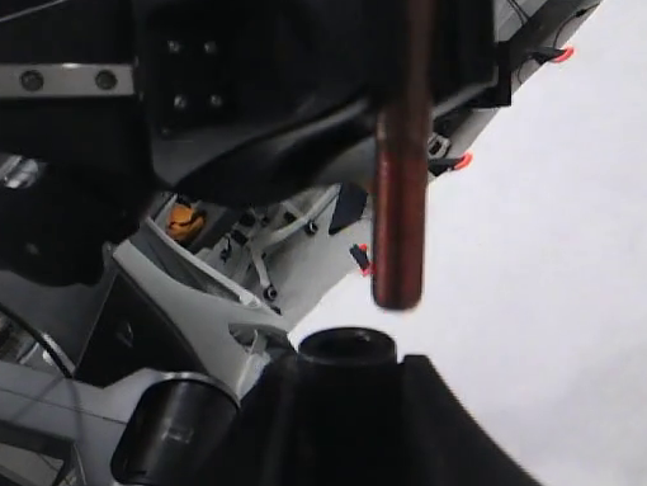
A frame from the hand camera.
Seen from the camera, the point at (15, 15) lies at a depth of 5.9 inches.
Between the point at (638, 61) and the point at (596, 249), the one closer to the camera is the point at (596, 249).
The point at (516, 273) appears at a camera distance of 18.7 inches.
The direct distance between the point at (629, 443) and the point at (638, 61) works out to 13.7 inches.
